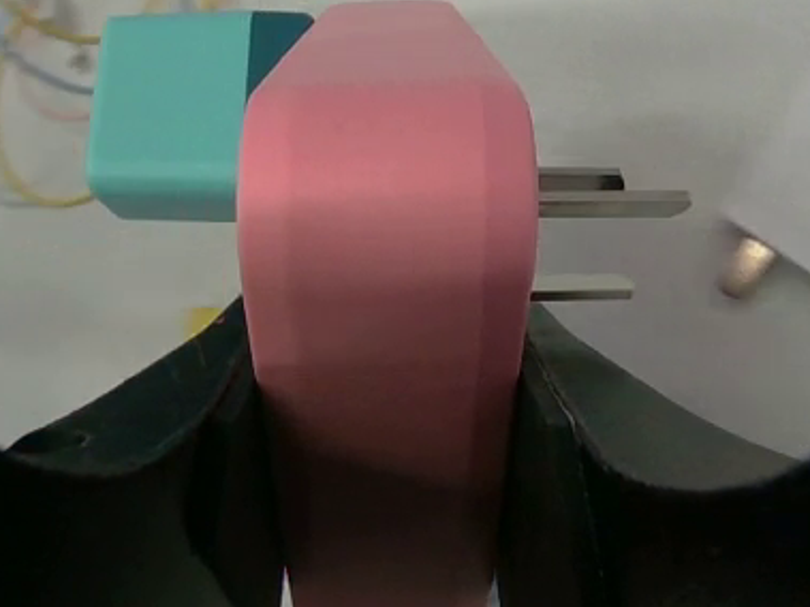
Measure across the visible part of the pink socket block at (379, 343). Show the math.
Actual size ≈ 2.9 cm
Edges: (253, 343), (522, 343)
Size in the image = 522 - 253 = 269 px
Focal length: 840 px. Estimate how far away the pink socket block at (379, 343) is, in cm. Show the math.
Depth = focal length · actual size / size in the image = 840 · 2.9 / 269 = 9.1 cm
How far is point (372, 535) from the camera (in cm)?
10.8
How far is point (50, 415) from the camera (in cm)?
36.2
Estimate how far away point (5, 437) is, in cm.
37.5
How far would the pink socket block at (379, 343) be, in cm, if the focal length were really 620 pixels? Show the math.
Depth = focal length · actual size / size in the image = 620 · 2.9 / 269 = 6.7 cm
